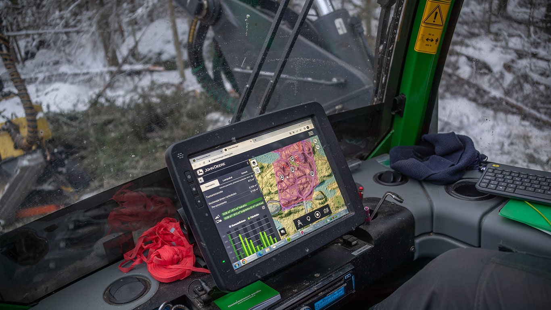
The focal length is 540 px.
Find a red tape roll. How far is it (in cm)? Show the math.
Location: (163, 252)
Edge pixels: (127, 251), (209, 271)
Apparent size = √((209 - 127)² + (271 - 251)²) = 84 px
Real size ≈ 16.1 cm
Distance = focal length × real size / apparent size = 540 × 16.1 / 84 = 103.5 cm
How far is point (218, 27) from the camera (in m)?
1.083
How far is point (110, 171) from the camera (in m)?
1.029
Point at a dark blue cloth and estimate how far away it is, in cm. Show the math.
Location: (436, 158)
Edge pixels: (390, 162), (483, 155)
Apparent size = √((483 - 390)² + (162 - 155)²) = 93 px
Real size ≈ 22.3 cm
Distance = focal length × real size / apparent size = 540 × 22.3 / 93 = 129.5 cm
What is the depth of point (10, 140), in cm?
92.5
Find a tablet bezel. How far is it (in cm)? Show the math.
Location: (205, 216)
Edge pixels: (190, 224), (344, 158)
Apparent size = √((344 - 190)² + (224 - 158)²) = 168 px
Real size ≈ 27.7 cm
Distance = focal length × real size / apparent size = 540 × 27.7 / 168 = 89.0 cm
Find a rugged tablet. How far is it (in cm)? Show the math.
Location: (264, 192)
Edge pixels: (188, 222), (344, 159)
Apparent size = √((344 - 188)² + (222 - 159)²) = 168 px
Real size ≈ 28.4 cm
Distance = focal length × real size / apparent size = 540 × 28.4 / 168 = 91.3 cm
